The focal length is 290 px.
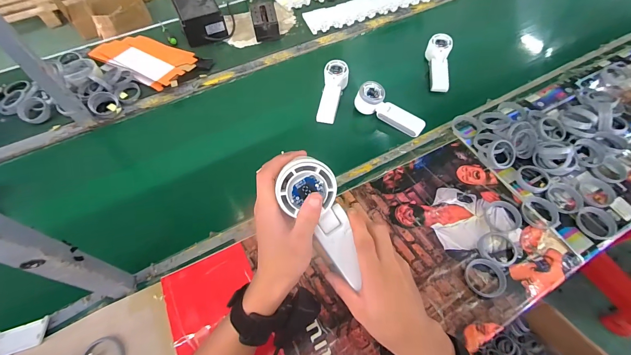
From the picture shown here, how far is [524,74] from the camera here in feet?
5.310

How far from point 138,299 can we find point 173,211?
38.6 cm

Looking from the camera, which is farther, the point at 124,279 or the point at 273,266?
the point at 124,279

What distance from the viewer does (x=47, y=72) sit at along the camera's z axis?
1.906 feet

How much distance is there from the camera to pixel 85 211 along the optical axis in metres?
0.728

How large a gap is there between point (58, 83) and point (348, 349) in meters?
0.750

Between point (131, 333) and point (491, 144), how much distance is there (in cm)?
70.1

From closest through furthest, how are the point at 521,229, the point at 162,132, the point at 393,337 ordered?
the point at 393,337 → the point at 521,229 → the point at 162,132

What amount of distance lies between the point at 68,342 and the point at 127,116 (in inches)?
19.41

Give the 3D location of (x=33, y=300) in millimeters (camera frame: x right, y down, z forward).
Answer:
(-961, 420, 1003)

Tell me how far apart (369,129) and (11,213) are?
81.2cm

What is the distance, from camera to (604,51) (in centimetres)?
76.5

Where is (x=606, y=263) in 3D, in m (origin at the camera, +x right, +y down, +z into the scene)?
(0.973, 0.288, 0.982)

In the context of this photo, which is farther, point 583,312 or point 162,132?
point 583,312

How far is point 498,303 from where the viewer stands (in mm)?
458

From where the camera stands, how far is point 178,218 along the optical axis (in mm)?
822

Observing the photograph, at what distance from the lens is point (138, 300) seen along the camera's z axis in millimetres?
461

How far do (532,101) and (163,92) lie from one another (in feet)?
2.904

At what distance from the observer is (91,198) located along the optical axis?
0.729 metres

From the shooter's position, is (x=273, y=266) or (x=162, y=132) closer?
(x=273, y=266)

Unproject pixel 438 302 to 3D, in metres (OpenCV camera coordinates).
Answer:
(0.193, 0.196, 0.463)

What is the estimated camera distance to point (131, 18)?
1.878m

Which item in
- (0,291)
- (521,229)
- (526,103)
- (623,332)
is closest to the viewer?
(521,229)
